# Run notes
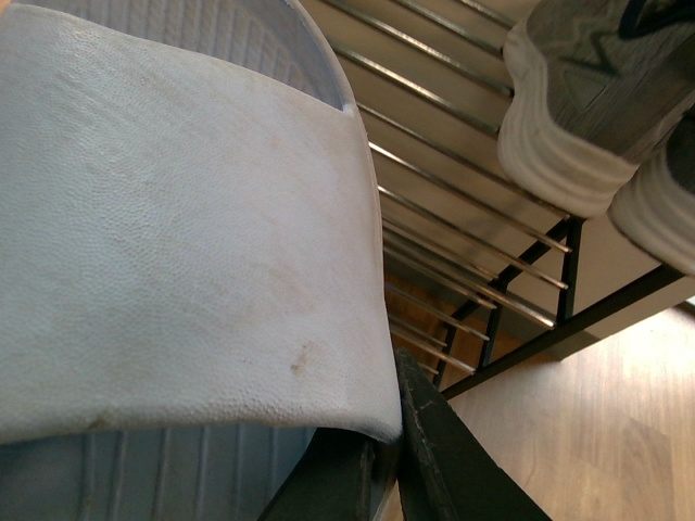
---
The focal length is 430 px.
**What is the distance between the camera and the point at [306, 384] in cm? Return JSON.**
{"answer_cm": 6.2}

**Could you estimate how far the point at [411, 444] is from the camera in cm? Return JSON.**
{"answer_cm": 7.0}

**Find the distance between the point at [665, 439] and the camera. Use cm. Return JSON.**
{"answer_cm": 70.0}

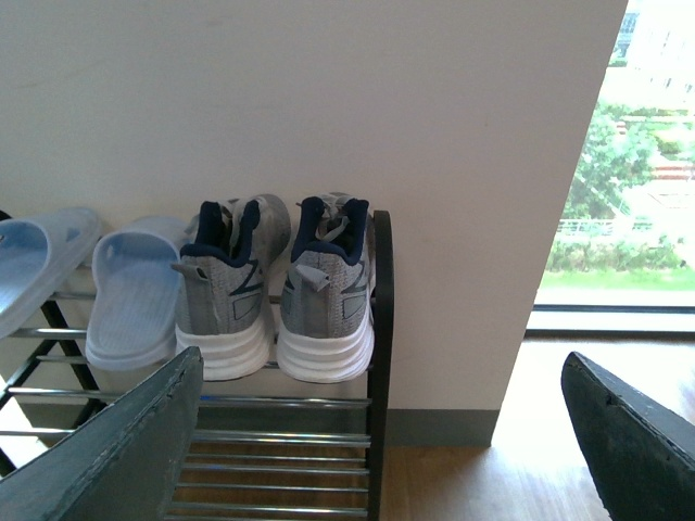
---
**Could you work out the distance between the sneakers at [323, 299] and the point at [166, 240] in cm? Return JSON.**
{"answer_cm": 19.0}

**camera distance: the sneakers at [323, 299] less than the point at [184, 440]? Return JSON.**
{"answer": false}

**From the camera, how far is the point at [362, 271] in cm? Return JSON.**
{"answer_cm": 33.7}

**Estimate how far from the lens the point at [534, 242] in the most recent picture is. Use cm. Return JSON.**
{"answer_cm": 57.9}

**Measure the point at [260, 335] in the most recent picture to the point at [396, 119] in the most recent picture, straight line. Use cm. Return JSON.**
{"answer_cm": 28.7}

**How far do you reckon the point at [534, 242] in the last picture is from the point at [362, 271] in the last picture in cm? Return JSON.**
{"answer_cm": 34.3}

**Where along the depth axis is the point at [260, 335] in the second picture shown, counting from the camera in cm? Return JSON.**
{"answer_cm": 39.6}

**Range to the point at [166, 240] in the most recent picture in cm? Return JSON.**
{"answer_cm": 42.2}

